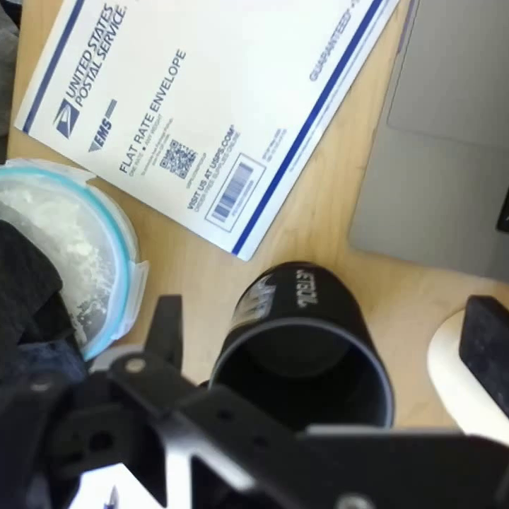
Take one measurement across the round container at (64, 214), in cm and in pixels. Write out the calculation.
Actual span ≈ 15.1 cm
Opposite edges: (7, 163), (133, 321)
Apparent span = √((133 − 7)² + (321 − 163)²) = 202 px
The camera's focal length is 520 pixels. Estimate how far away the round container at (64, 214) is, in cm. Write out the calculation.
Depth = focal length × actual span ÷ apparent span = 520 × 15.1 ÷ 202 = 38.9 cm
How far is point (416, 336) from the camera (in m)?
0.45
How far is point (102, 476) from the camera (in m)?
0.50
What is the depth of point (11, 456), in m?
0.09
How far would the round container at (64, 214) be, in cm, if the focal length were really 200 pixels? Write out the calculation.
Depth = focal length × actual span ÷ apparent span = 200 × 15.1 ÷ 202 = 15.0 cm
